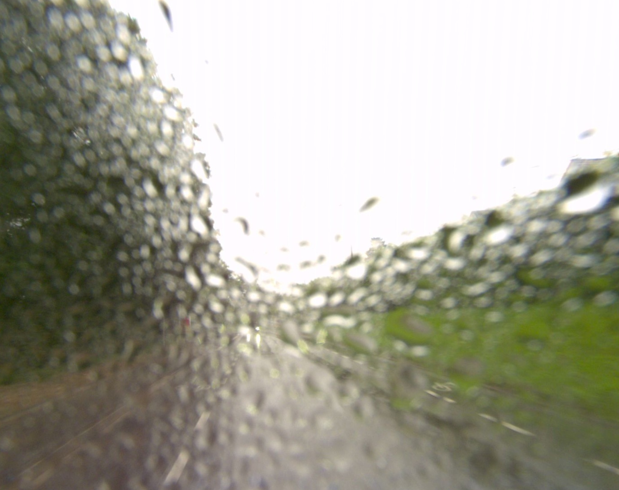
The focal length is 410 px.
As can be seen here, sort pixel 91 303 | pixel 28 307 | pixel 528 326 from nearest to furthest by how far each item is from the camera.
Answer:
pixel 28 307, pixel 528 326, pixel 91 303

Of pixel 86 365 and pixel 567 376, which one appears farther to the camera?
pixel 86 365

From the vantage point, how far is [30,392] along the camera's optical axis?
7443mm

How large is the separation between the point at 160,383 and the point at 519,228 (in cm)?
1105

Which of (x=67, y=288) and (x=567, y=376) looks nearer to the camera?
(x=567, y=376)

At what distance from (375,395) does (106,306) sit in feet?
27.0

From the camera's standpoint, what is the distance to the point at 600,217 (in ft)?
34.0

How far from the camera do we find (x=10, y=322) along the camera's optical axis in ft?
24.5

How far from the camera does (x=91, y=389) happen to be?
8.23m

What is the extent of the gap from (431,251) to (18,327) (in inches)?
622

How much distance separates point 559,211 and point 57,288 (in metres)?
12.4

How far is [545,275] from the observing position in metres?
12.1

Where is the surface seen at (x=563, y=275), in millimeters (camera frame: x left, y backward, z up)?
(-6536, -11792, -935)

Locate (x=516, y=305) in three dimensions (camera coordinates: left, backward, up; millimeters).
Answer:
(-6339, -13665, -2022)

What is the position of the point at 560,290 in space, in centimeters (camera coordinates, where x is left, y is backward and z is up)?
(-667, -1209, -138)

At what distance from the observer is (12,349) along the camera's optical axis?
7.46 metres

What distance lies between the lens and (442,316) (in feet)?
53.4

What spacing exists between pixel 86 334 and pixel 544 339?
11438mm

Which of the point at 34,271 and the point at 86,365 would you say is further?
the point at 86,365

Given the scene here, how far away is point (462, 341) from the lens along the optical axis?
39.6 feet

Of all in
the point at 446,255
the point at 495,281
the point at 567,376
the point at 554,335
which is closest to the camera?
the point at 567,376

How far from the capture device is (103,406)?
674 cm

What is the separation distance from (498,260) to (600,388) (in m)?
7.27
